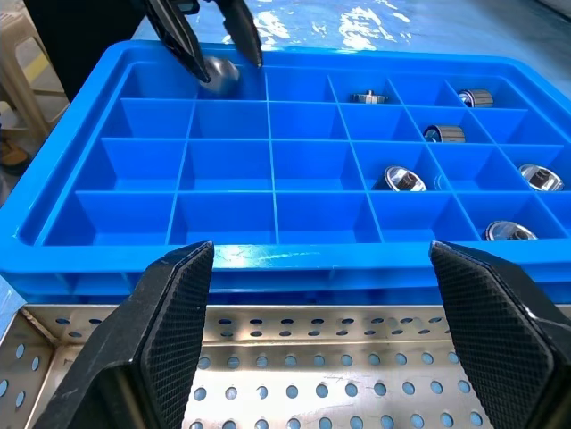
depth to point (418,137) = 252 millimeters
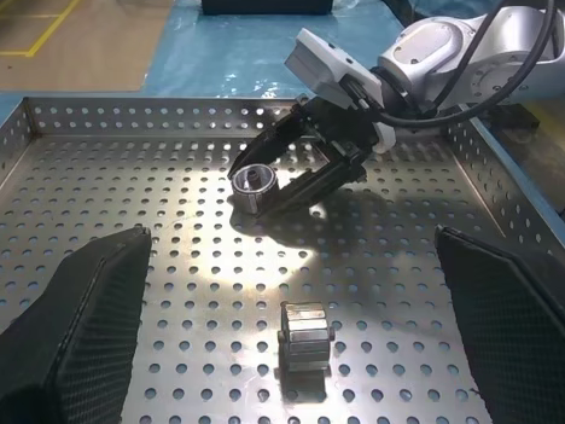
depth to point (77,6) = 729 millimeters
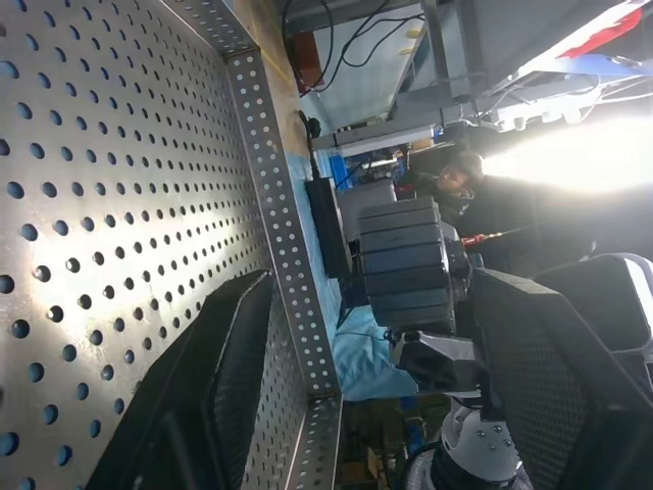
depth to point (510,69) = 732 millimeters
